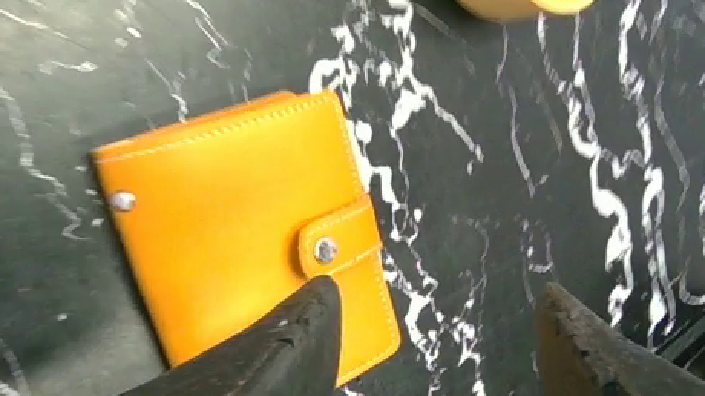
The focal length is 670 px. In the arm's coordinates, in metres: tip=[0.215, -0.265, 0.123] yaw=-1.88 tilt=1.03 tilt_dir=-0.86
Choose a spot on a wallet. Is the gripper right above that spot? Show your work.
Wallet: pixel (242, 207)
Spot straight below the gripper: (256, 252)
Offset right in the picture ≈ -0.005 m
Offset up in the picture ≈ 0.014 m
Picture right, in the arm's axes = (cos(yaw), sin(yaw)) = (cos(-1.88), sin(-1.88)) = (-0.304, -0.953)
Picture up, in the arm's axes = (-sin(yaw), cos(yaw)) = (0.953, -0.304)
Move = offset right × picture right + offset up × picture up = -0.005 × (-0.304, -0.953) + 0.014 × (0.953, -0.304) = (0.015, 0.001) m
Goal = tip + move = (0.215, -0.265) + (0.015, 0.001) = (0.230, -0.264) m
Distance to move = √(0.015² + 0.001²) = 0.015 m
Lined up (within 0.02 m)? 0.015 < 0.02, so yes
